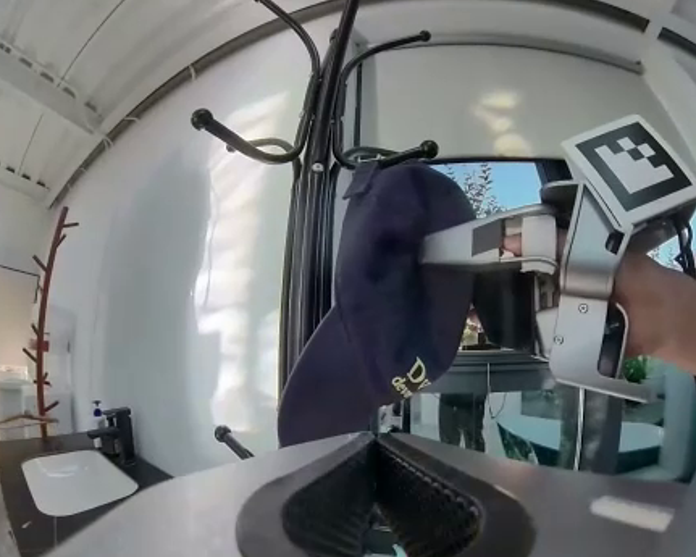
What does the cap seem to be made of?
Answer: It looks like fabric.
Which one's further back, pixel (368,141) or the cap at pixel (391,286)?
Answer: pixel (368,141)
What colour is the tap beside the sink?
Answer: The tap is black.
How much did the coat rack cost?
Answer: I can't tell its price from the photo.
